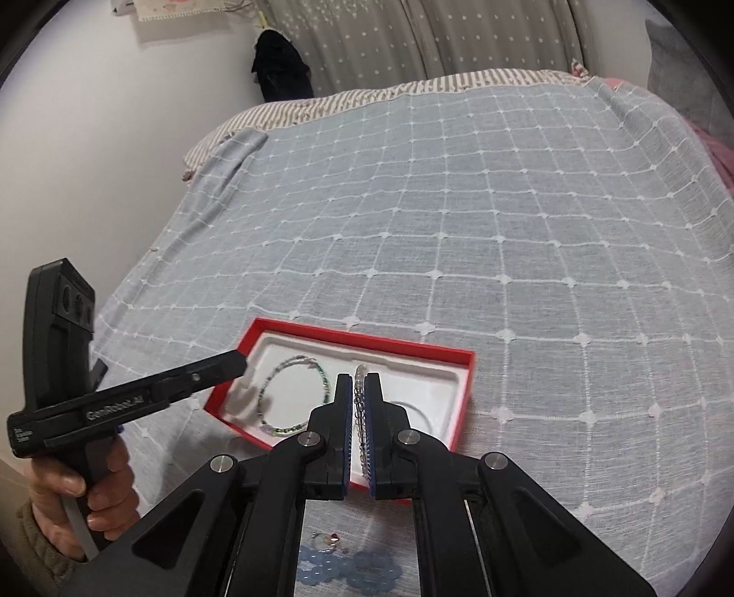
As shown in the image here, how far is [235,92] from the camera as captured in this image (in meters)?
1.665

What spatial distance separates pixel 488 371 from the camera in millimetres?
200

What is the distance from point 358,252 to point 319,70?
2.542 metres

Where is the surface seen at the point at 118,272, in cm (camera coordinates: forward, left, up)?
(118.8, 140.1, 21.7)

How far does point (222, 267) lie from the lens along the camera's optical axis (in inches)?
17.97

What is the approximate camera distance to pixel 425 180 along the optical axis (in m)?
0.453

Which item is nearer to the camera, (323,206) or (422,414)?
(422,414)

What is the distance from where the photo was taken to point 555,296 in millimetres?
220

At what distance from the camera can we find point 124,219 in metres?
1.173

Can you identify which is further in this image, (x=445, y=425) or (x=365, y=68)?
(x=365, y=68)

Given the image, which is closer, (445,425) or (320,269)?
(445,425)

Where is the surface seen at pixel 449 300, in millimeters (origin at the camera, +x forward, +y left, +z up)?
(257, -86, 9)

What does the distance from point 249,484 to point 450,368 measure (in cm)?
13.5

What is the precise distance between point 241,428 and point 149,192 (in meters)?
1.841

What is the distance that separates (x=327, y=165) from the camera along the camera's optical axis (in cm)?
64.0

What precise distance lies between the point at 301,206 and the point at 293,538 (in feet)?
1.806

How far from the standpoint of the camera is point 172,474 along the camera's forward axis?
0.203 metres
